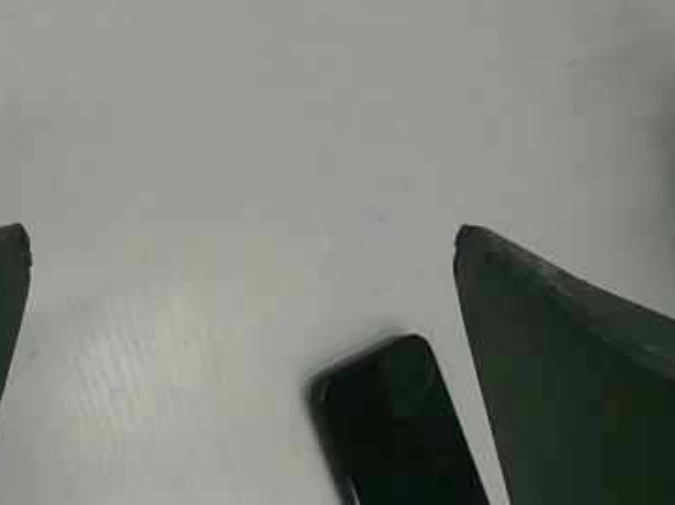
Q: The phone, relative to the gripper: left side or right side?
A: right
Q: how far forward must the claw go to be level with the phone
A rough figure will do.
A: roughly 14 mm
